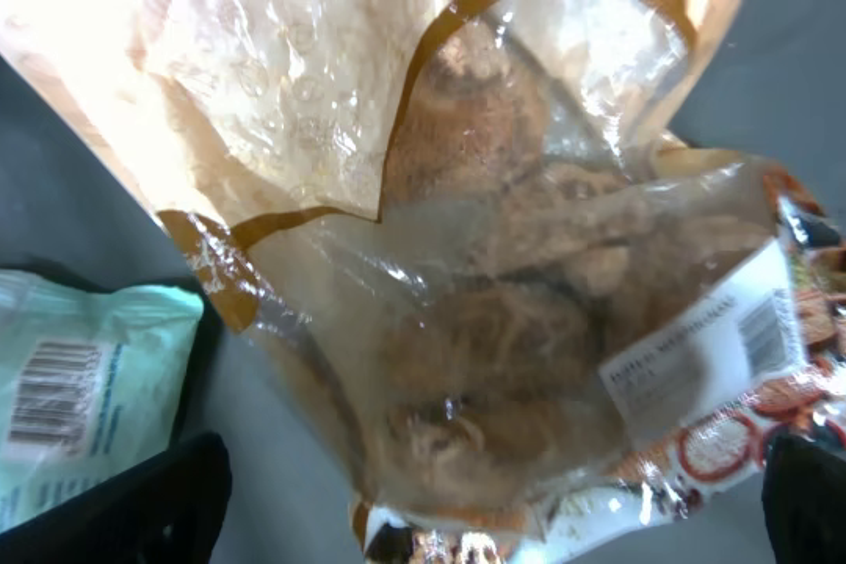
Which side of centre would the green packet at pixel <88, 351> appear on in a copy of this photo wrongly mirrored left-to-right once, right or left?
Answer:
right
If this photo were printed mirror-reversed across a two-page spread, which page would the green packet at pixel <88, 351> be on, right or left?
Answer:
right
